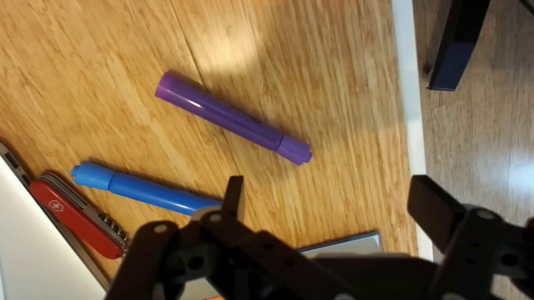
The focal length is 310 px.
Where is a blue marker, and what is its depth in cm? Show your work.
Location: (146, 191)
Endpoints: (71, 169), (207, 208)
Size in the image = √((207 - 71)² + (208 - 169)²) = 141 px
Real size ≈ 10.6 cm
Depth = focal length · real size / size in the image = 310 · 10.6 / 141 = 23.3 cm
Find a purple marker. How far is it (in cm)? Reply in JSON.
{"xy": [225, 114], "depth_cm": 22.1}
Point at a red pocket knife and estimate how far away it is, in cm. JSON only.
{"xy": [77, 216], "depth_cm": 23.9}
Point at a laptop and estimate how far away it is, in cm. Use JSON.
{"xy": [37, 246], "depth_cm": 25.0}
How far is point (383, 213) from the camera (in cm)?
28.2
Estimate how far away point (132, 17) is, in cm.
20.6
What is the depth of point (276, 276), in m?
0.080
